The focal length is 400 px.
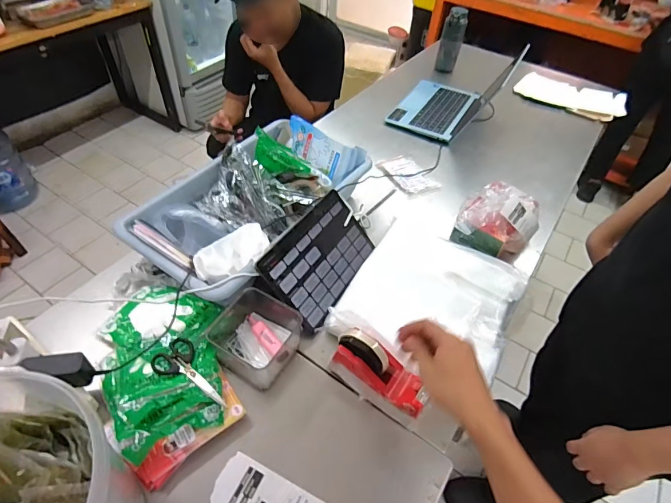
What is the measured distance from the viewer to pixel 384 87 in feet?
4.82

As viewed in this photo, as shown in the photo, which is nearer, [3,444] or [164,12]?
[3,444]

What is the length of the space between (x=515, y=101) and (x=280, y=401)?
4.293 feet

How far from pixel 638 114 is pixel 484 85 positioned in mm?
1278

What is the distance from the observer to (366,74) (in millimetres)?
2665

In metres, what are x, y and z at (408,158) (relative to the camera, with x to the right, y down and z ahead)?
(0.199, -0.256, 1.098)

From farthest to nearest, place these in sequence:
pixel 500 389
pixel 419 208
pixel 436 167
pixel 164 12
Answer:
1. pixel 164 12
2. pixel 500 389
3. pixel 436 167
4. pixel 419 208

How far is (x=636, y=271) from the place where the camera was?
73.2cm

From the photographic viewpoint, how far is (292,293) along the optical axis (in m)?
0.69

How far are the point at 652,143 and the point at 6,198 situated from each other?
350.7 centimetres

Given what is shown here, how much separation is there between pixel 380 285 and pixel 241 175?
1.215 ft

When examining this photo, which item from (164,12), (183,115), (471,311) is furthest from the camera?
(183,115)

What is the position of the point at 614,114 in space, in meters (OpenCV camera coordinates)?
(0.949, -0.467, 1.375)

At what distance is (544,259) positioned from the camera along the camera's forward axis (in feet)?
6.82

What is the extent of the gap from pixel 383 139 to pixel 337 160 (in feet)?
0.99

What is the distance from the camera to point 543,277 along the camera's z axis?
79.86 inches

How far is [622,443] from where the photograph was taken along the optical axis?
0.59 m

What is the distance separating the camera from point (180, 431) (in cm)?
56.0

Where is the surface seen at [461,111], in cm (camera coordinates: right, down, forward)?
(39.9, -44.7, 127.2)

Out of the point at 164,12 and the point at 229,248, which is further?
the point at 164,12

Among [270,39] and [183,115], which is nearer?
[270,39]

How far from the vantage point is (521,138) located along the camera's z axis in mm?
1244

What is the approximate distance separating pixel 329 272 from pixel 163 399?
0.35m
